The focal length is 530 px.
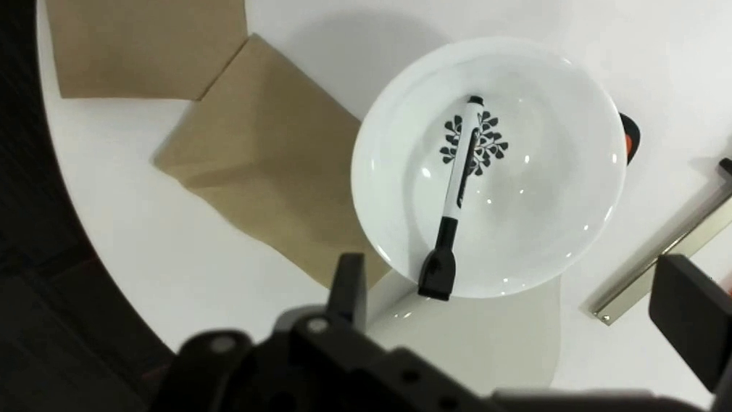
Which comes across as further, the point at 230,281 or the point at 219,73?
the point at 230,281

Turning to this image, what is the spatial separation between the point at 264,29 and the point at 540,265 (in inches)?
8.18

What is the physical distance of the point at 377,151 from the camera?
26.2cm

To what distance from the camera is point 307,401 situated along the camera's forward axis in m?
0.117

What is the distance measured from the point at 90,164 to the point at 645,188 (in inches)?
14.02

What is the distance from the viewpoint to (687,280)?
13.2 centimetres

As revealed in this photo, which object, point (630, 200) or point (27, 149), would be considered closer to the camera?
point (630, 200)

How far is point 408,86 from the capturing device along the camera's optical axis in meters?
0.251

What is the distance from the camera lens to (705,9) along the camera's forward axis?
302mm

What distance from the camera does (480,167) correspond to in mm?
336

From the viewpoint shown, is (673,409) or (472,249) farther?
(472,249)

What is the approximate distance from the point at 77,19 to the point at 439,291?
24.3cm

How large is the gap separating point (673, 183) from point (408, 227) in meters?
0.195

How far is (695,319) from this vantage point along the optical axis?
5.07 inches

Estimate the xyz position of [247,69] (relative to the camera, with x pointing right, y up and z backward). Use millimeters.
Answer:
(-67, 77, -310)

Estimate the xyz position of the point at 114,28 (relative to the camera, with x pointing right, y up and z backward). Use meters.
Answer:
(-0.136, 0.096, -0.303)

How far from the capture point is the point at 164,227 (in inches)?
13.96

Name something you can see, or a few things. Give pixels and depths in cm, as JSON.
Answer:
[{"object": "bowl", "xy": [555, 191], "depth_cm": 32.0}, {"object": "marker", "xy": [458, 183], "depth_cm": 29.8}]
